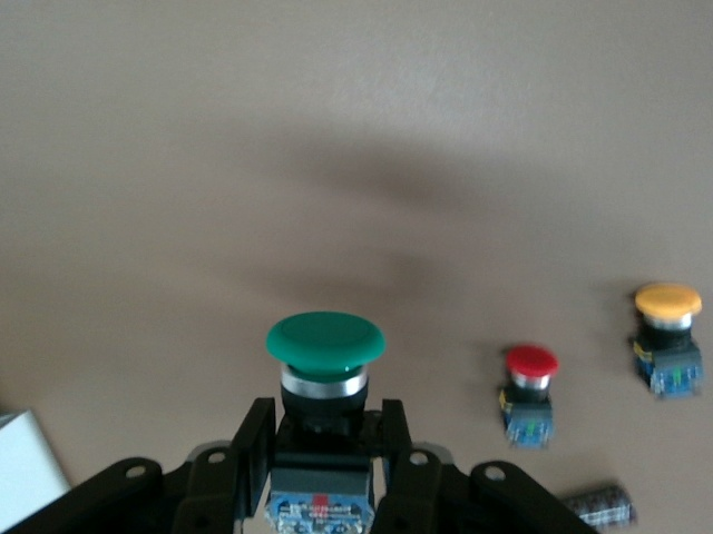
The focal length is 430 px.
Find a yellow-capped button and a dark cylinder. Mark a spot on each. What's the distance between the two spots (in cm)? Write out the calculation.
Yellow-capped button: pixel (668, 334), depth ≈ 31.0 cm
Dark cylinder: pixel (602, 506), depth ≈ 37.1 cm
Difference in the image plane ≈ 16.0 cm
Depth difference = 37.1 − 31.0 = 6.1 cm
Straight-line distance = √(difference in the image plane² + depth difference²) = √(16.0² + 6.1²) = 17.1 cm
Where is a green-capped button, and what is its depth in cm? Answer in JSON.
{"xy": [326, 339], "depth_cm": 15.3}
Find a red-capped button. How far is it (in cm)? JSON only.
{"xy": [529, 384], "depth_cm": 33.2}
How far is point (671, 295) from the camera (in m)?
0.312
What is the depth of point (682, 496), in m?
0.381
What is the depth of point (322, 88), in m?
0.304
